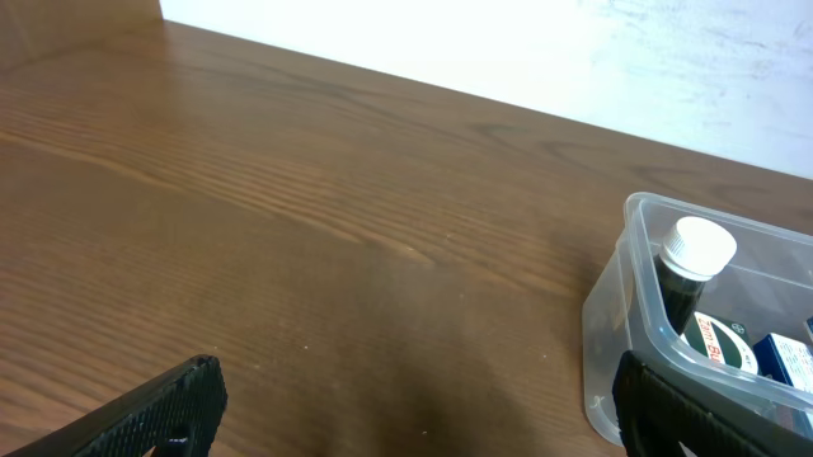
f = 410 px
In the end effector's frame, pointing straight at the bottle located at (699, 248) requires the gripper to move down.
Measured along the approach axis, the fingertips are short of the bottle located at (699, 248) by 111 mm.
